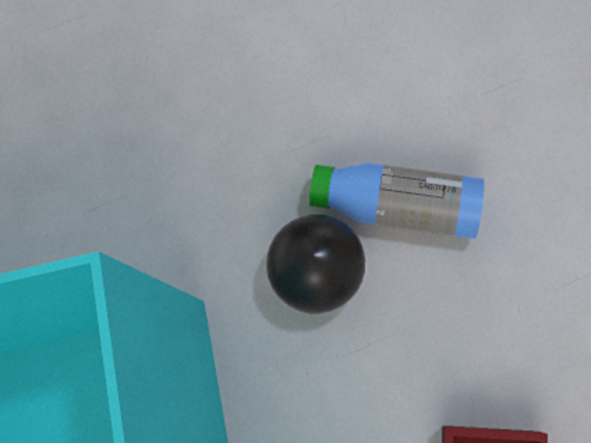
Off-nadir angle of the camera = 14°
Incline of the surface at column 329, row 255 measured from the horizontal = 20°
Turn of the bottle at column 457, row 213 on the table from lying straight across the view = 10°
